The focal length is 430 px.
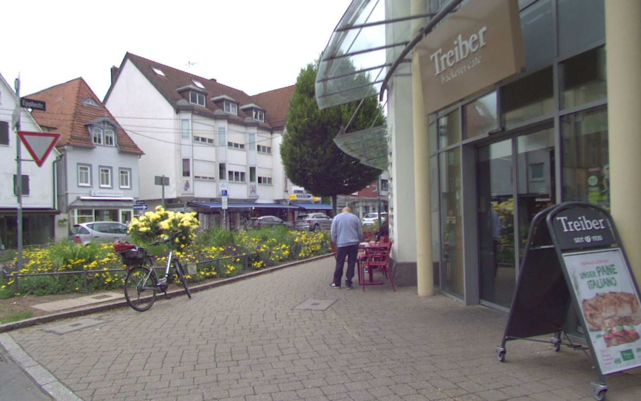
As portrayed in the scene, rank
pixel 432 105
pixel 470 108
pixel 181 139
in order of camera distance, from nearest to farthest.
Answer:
pixel 432 105 < pixel 470 108 < pixel 181 139

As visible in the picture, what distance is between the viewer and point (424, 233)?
7226 mm

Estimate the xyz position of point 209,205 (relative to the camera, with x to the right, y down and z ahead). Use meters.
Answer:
(-9.37, 0.36, 35.77)

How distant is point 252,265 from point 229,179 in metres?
32.8

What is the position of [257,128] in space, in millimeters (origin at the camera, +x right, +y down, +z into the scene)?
(-5994, -6568, 40879)

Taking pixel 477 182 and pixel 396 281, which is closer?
pixel 477 182

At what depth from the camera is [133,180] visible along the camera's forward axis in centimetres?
3063

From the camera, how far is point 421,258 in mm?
8178

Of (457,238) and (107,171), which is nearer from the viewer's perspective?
(457,238)

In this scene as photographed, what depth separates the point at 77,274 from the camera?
8.45 m

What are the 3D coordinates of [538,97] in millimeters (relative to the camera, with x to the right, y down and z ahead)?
(2697, -1245, 5753)

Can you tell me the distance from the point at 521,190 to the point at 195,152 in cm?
3201

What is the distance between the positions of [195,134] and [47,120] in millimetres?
10709

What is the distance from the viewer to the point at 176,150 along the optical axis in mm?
33132

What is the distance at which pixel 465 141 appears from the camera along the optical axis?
6476 mm

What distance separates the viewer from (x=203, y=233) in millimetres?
13072

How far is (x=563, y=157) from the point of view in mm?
4795

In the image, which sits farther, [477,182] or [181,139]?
[181,139]

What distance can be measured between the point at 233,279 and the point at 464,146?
5.64 metres

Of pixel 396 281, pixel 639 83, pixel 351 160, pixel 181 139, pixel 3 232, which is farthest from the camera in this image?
pixel 181 139

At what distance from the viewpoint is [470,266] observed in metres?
6.47

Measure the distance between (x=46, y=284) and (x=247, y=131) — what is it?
1319 inches

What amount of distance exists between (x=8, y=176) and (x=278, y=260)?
20107 mm
